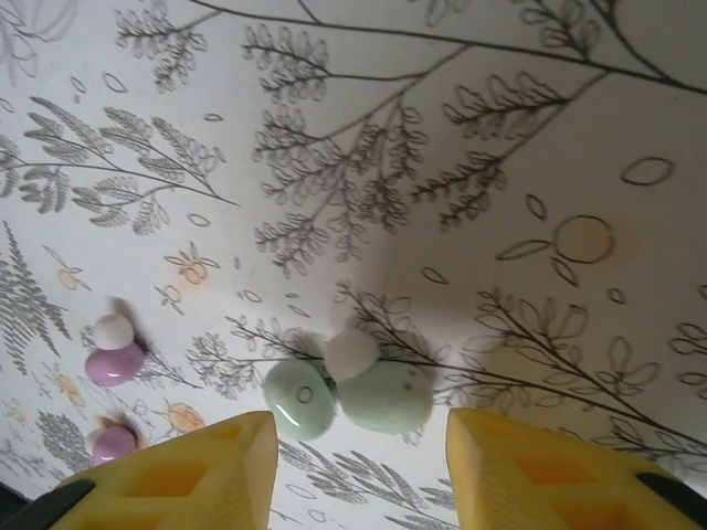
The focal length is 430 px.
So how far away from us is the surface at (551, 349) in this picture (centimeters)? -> 8.3 cm
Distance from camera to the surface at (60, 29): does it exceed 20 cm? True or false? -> False
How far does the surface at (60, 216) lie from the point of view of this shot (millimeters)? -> 135 mm
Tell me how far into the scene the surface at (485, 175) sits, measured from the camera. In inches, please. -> 2.9 in
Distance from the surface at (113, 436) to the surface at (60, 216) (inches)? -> 3.8 in
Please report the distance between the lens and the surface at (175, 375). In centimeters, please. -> 14.7 cm
